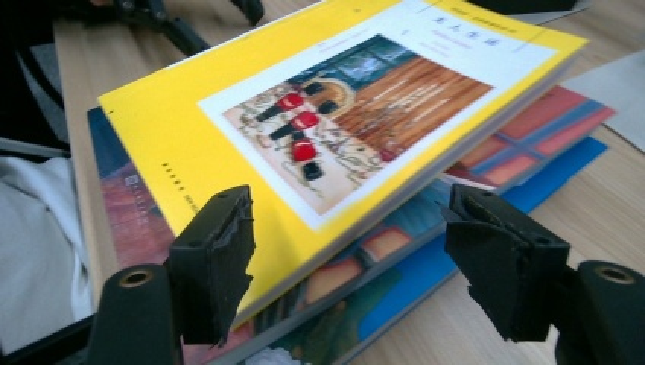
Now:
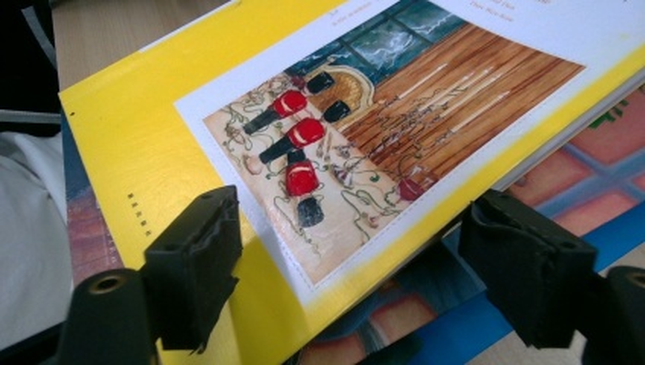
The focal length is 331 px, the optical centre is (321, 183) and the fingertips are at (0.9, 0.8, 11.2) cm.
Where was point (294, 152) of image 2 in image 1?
[297, 133]
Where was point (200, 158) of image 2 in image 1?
[220, 139]
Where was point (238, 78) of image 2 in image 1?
[248, 86]
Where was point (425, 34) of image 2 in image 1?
[389, 60]
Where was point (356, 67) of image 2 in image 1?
[341, 79]
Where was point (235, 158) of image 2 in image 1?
[249, 138]
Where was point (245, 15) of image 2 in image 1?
[252, 45]
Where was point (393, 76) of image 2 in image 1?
[368, 85]
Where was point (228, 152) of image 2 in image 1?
[244, 134]
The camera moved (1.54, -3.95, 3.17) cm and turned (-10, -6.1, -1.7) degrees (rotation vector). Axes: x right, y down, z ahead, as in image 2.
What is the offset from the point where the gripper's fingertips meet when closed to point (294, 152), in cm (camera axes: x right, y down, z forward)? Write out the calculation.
Same point in image 1: (297, 133)
Lens distortion: small
Corrected for the turn = (297, 133) rotated by (10, 6.1, 1.7) degrees = (335, 72)
Shift in y = 72 - 152 = -80 px
Pixels from centre = 72 - 183 = -111 px
Depth = (focal length · move down - pixels from centre · move ahead) / shift = (331 · (-3.95) - (-111) · 3.17) / (-80) = (-1307.45 - (-351.87)) / (-80) = -955.58 / (-80) = 11.9 cm
Right of the camera = (x - centre x) · depth / focal length = (294 - 321) · 11.9 / 331 = -1.0 cm
Down from the camera = (y - centre y) · depth / focal length = (152 - 183) · 11.9 / 331 = -1.1 cm
From the fingertips = (right, down, depth) - fingertips = (-1.0, -1.1, 11.9) - (0.9, 0.8, 11.2) = (-1.9, -1.9, 0.7) cm
Between the fingers? maybe
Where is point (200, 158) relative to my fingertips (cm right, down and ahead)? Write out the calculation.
Same point in image 1: (220, 139)
Lens distortion: small
Corrected for the turn = (220, 139) rotated by (10, 6.1, 1.7) degrees = (257, 78)
Shift in y = 78 - 158 = -80 px
Pixels from centre = 78 - 183 = -105 px
Depth = (focal length · move down - pixels from centre · move ahead) / shift = (331 · (-3.95) - (-105) · 3.17) / (-80) = (-1307.45 - (-332.85)) / (-80) = -974.6 / (-80) = 12.2 cm
Right of the camera = (x - centre x) · depth / focal length = (200 - 321) · 12.2 / 331 = -4.5 cm
Down from the camera = (y - centre y) · depth / focal length = (158 - 183) · 12.2 / 331 = -0.9 cm
From the fingertips = (right, down, depth) - fingertips = (-4.5, -0.9, 12.2) - (0.9, 0.8, 11.2) = (-5.4, -1.7, 1.0) cm
Between the fingers? no
